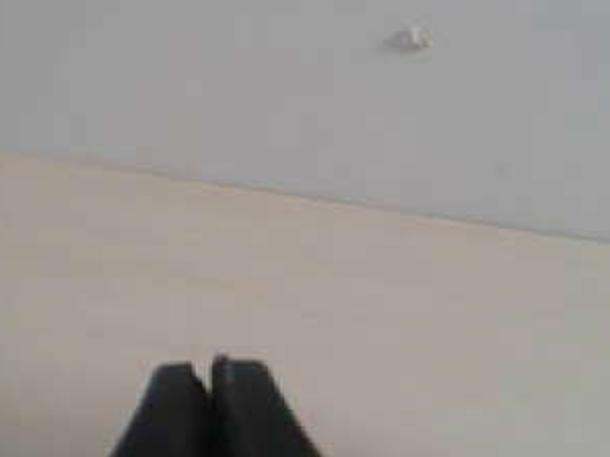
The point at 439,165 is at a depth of 71 centimeters.
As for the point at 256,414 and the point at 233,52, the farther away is the point at 233,52.
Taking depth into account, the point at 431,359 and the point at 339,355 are 5 centimeters apart.
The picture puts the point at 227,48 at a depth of 66 centimeters.
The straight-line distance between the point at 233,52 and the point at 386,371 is 24 centimeters.
